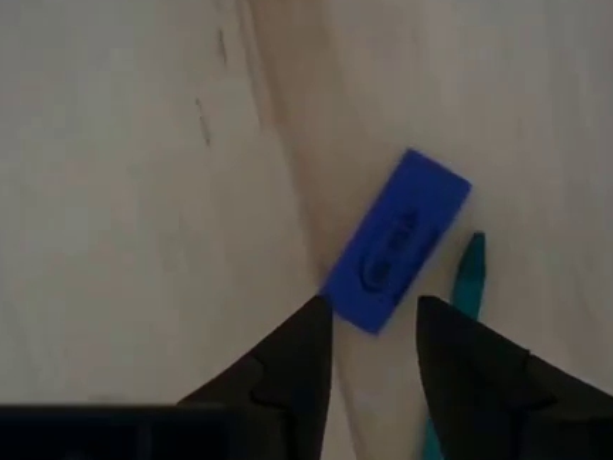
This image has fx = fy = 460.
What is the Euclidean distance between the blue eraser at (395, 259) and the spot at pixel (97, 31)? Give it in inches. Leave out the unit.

4.2

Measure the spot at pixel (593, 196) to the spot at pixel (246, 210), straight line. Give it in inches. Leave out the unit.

3.9

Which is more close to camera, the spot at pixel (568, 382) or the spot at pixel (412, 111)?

spot at pixel (568, 382)

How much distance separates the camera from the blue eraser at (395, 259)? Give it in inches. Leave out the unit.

4.9

